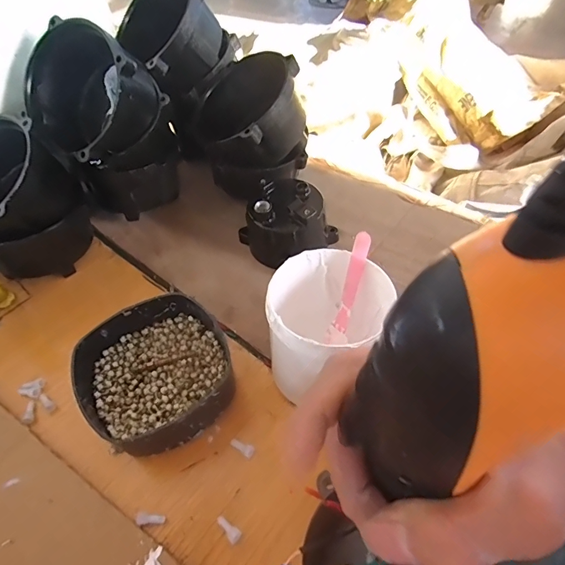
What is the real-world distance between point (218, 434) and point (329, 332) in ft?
0.419

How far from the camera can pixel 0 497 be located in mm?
299

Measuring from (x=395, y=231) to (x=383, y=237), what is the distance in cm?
2.1

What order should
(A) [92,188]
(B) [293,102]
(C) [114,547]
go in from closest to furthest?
(C) [114,547] < (B) [293,102] < (A) [92,188]

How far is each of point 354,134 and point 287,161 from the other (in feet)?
3.434

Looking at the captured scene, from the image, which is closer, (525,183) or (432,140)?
(525,183)

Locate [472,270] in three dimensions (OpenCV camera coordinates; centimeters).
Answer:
(3.9, -0.3, 8.0)

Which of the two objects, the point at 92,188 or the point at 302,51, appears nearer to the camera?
the point at 92,188

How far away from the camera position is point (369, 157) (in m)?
1.403

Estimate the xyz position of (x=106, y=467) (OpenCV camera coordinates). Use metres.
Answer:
(-0.144, 0.152, 0.320)

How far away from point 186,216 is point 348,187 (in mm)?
219

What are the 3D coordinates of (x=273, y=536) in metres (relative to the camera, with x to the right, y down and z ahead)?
(-0.007, 0.184, 0.281)

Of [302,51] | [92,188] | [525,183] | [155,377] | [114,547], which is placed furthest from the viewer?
[302,51]

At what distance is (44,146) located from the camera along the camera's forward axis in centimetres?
40.4

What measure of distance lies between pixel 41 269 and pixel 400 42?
1354mm

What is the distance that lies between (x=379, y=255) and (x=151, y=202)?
0.932ft

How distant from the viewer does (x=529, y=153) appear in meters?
1.228

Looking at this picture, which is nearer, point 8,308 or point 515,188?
point 8,308

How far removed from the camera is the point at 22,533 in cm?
28.3

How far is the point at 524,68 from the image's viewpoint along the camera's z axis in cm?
163.7

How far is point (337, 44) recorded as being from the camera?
133.9 centimetres

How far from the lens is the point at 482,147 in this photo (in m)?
1.331

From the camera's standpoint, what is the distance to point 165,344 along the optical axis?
1.179ft
